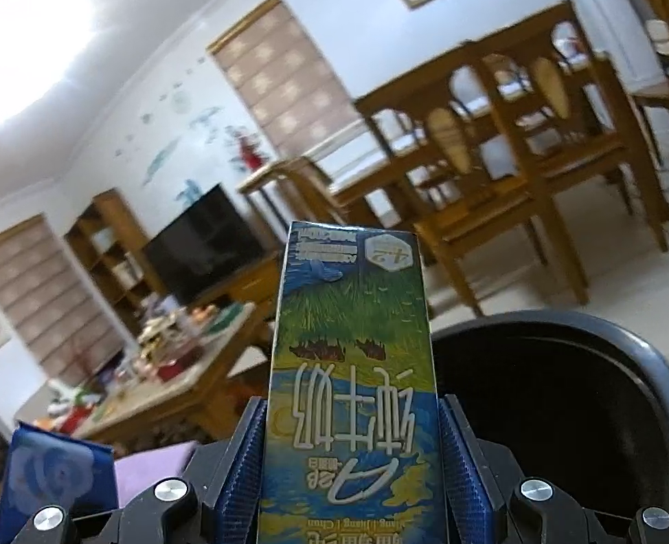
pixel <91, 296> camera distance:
4.19 meters
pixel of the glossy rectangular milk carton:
<354, 420>
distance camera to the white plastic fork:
no white plastic fork visible
